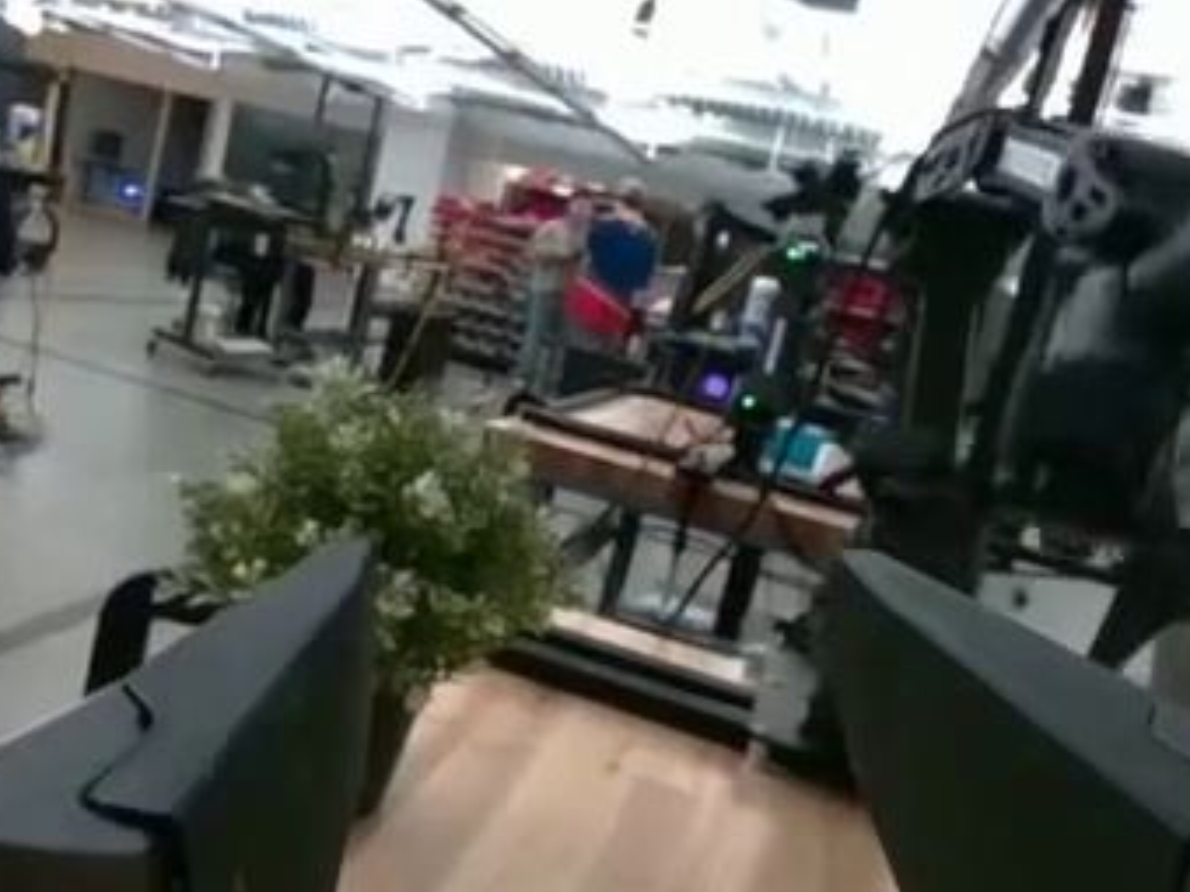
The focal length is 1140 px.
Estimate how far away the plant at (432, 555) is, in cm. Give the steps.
True size: about 16.5 cm
Edge pixels: (236, 454), (547, 615)
Size in pixels = sqrt((547 - 236)^2 + (615 - 454)^2) = 350 px
Depth = focal length * true size / size in pixels = 1140 * 16.5 / 350 = 53.7 cm
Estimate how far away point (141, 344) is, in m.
5.287
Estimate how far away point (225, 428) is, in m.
4.841
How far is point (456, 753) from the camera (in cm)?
65.9
